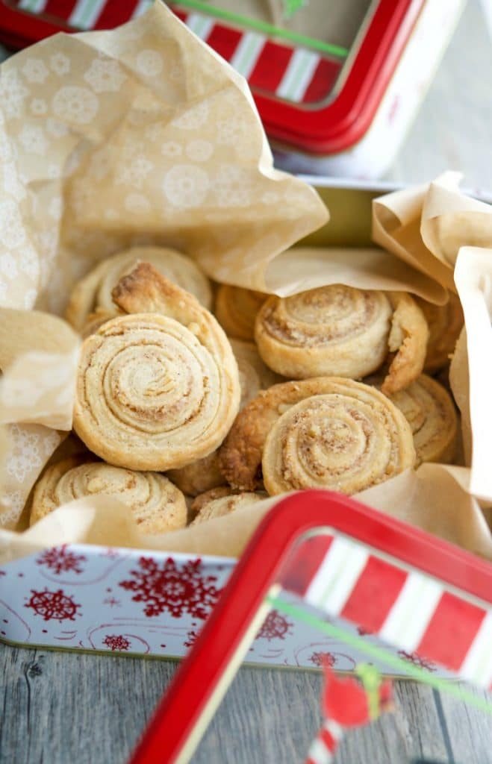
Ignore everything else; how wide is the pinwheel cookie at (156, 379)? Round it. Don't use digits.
Two inches.
